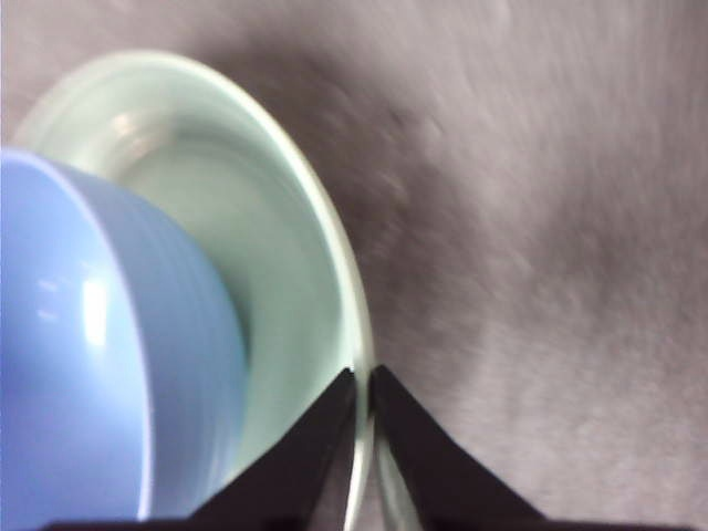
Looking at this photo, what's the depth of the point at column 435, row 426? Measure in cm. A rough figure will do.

9 cm

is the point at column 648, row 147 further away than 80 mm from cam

yes

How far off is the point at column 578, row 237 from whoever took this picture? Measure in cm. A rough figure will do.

15 cm

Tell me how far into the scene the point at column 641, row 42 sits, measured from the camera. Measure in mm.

146 mm

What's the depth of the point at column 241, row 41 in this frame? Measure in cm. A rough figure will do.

20 cm

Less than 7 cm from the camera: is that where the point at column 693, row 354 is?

no

